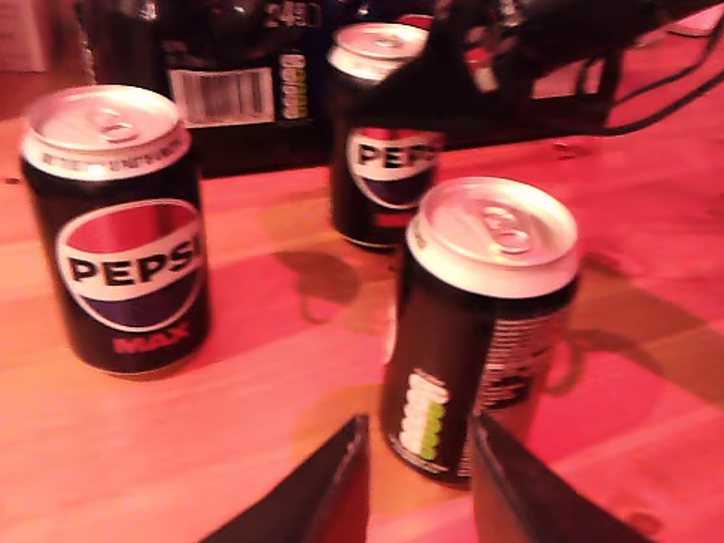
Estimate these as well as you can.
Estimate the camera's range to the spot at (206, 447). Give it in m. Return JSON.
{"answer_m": 0.284}
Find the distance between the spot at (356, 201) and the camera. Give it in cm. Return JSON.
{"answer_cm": 38.5}
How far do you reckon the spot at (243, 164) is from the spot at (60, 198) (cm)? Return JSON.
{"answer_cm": 21.2}
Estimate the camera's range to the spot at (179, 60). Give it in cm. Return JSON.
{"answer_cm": 40.4}
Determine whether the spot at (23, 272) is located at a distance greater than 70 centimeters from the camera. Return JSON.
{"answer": false}
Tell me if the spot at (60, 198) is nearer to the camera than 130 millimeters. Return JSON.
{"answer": false}
